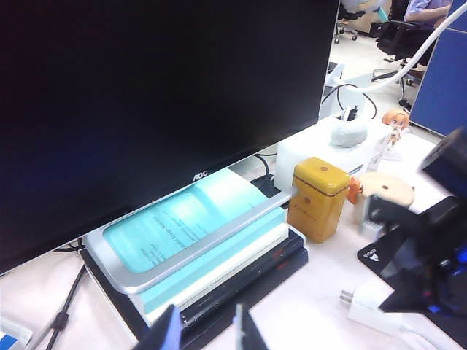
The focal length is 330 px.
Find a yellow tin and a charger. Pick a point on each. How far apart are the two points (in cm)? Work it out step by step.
Yellow tin: pixel (318, 197), depth ≈ 54.1 cm
Charger: pixel (373, 307), depth ≈ 49.6 cm
Difference across the image ≈ 17.5 cm
Depth difference = 54.1 - 49.6 = 4.5 cm
Distance = sqrt(difference across the image^2 + depth difference^2) = sqrt(17.5^2 + 4.5^2) = 18.1 cm
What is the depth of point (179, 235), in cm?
47.0
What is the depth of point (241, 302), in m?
0.47
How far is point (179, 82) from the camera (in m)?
0.34
